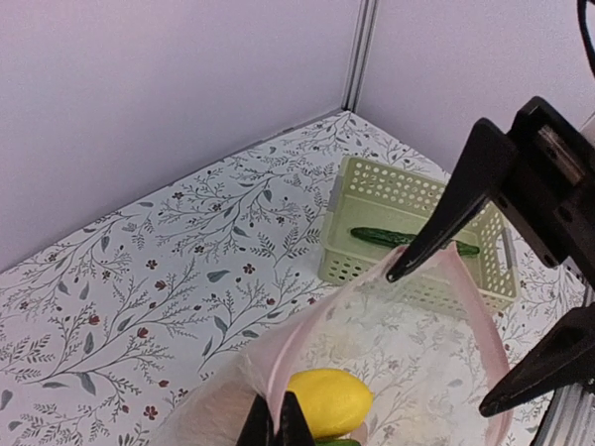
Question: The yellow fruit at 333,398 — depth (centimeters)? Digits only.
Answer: 23.3

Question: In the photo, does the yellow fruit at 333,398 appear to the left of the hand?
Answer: nope

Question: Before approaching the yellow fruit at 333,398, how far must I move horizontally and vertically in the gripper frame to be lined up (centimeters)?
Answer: 4.4 to the right, then 12.6 down

